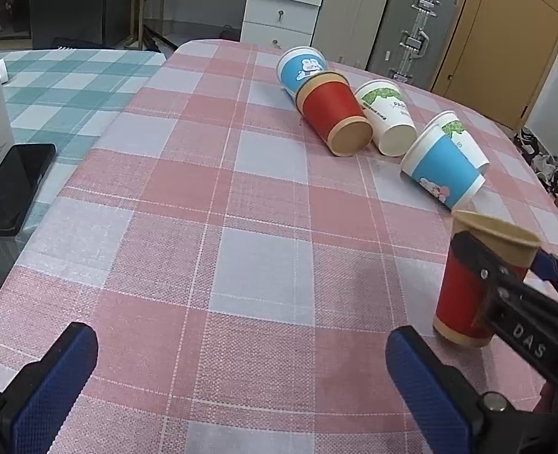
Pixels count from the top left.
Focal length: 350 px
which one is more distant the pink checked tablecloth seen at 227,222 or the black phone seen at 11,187 black phone
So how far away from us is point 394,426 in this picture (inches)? 7.4
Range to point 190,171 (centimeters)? 30.7
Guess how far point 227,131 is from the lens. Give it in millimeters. 366
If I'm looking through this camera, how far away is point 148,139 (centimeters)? 32.8
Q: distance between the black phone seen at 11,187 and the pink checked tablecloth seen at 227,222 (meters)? 0.301
